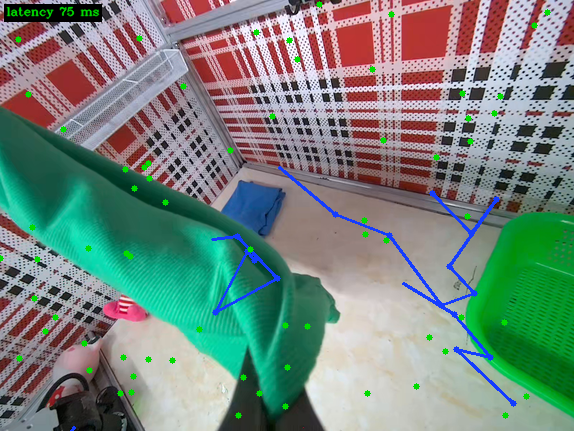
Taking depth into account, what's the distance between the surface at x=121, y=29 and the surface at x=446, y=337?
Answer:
About 956 mm, straight-line.
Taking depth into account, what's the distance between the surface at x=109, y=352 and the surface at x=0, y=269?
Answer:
Straight line: 314 mm.
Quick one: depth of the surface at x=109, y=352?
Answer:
It's roughly 622 mm from the lens.
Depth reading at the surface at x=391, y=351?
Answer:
The surface at x=391, y=351 sits about 457 mm away.
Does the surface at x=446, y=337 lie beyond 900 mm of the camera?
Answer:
No.
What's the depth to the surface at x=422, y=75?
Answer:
It's roughly 456 mm from the lens.
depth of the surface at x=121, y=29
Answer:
Approximately 572 mm.
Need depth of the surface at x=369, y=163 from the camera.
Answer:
Roughly 682 mm.
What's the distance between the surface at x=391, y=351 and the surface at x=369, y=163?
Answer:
428 mm or so.
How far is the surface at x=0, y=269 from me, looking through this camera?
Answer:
Approximately 495 mm.
